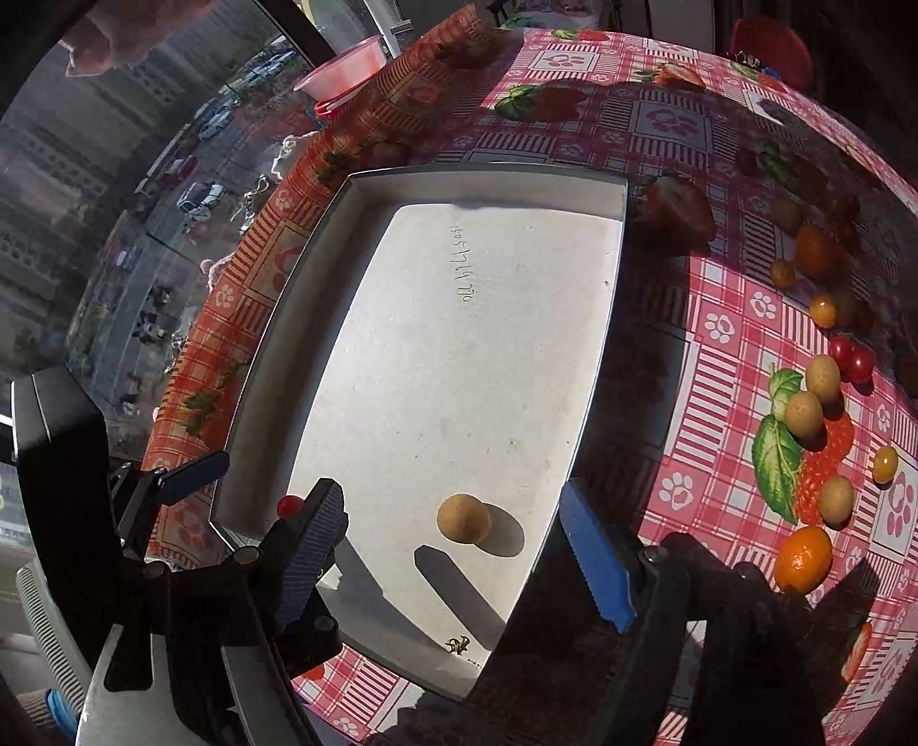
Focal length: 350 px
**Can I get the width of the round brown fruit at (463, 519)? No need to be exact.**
0.03 meters.

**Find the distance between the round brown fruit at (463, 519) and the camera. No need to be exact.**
0.16 meters.

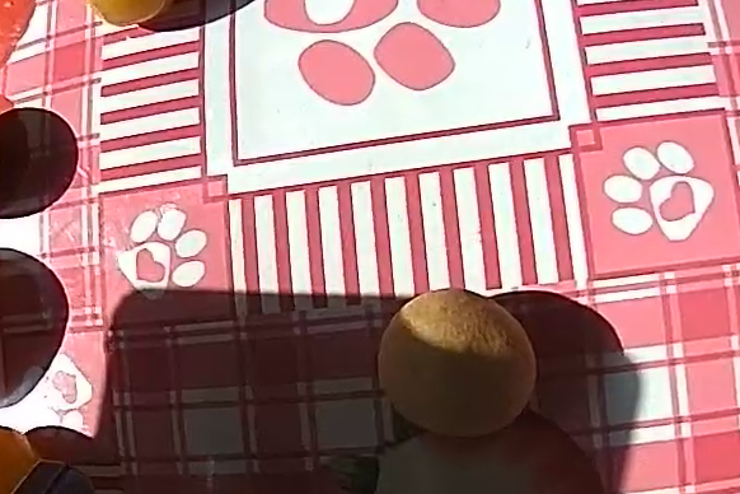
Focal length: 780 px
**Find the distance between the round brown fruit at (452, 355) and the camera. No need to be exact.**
0.13 meters.

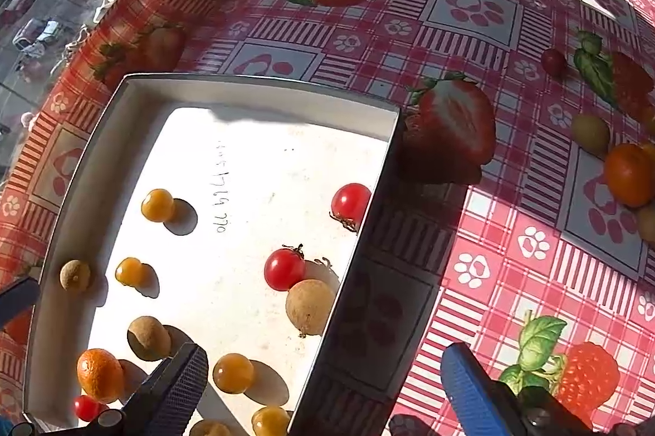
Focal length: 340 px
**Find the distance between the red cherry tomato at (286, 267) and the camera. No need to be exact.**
0.17 meters.

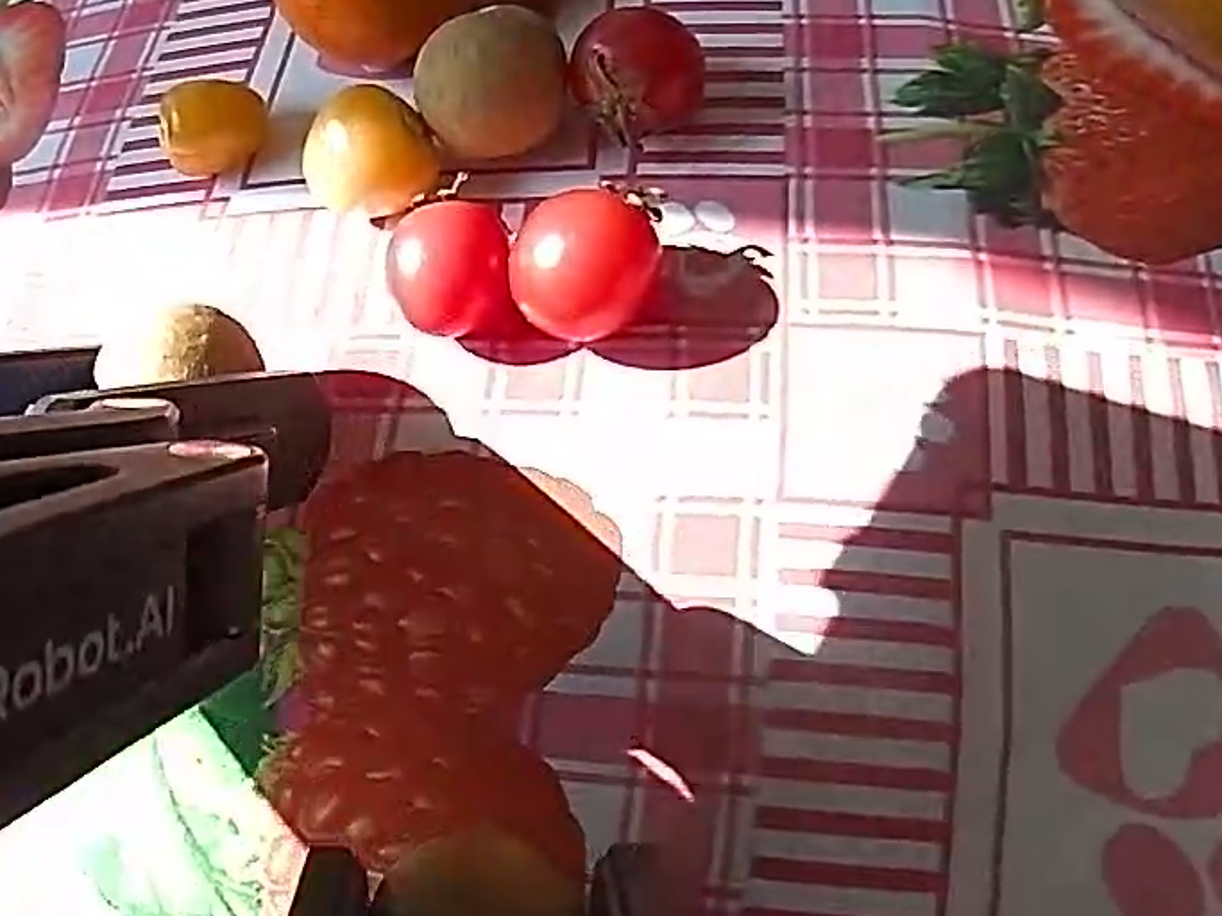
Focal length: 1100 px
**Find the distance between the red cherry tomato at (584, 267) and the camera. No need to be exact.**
0.15 meters.

